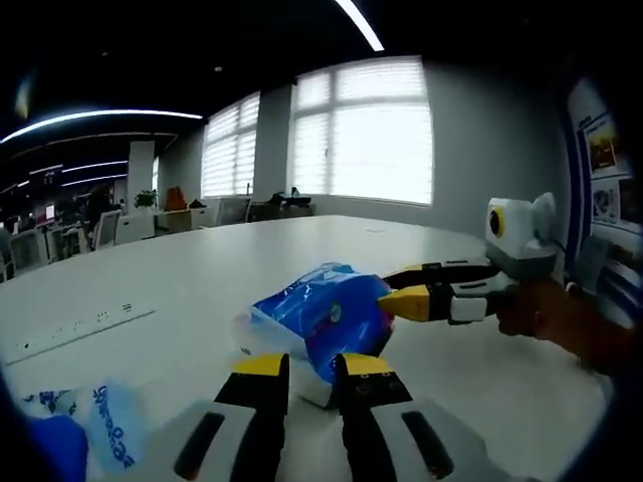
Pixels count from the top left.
Along the viewing direction, how far away is pixel (x=370, y=128)? ~6.3 ft
Could you check if pixel (x=234, y=126) is closer to the camera than 20 ft? (Y/N) Y
Let me know the depth of pixel (x=376, y=200). ~6.7 ft
What's nearer the camera in this picture, pixel (x=163, y=169) or pixel (x=272, y=94)? pixel (x=272, y=94)
From the camera, how far is pixel (x=339, y=101)? ~6.7 ft
